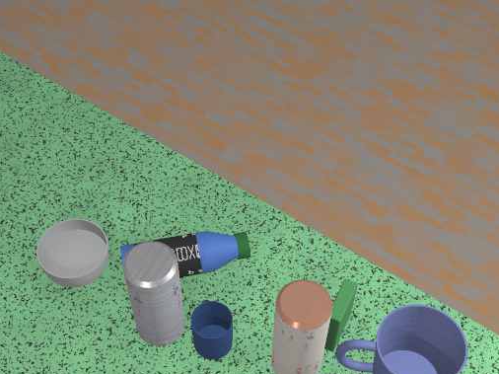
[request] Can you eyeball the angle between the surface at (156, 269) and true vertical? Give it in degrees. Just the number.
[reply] 90
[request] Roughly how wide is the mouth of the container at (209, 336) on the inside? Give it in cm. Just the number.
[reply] 4.1
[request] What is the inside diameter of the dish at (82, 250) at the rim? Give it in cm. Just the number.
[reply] 7.8
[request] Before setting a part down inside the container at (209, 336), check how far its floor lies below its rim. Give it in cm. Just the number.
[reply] 5.1
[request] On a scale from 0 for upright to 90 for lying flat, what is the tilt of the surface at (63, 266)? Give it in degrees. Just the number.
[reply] 90
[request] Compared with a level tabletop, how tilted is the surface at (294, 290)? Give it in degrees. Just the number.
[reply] 1
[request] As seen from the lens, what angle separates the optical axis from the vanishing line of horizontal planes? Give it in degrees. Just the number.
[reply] 53
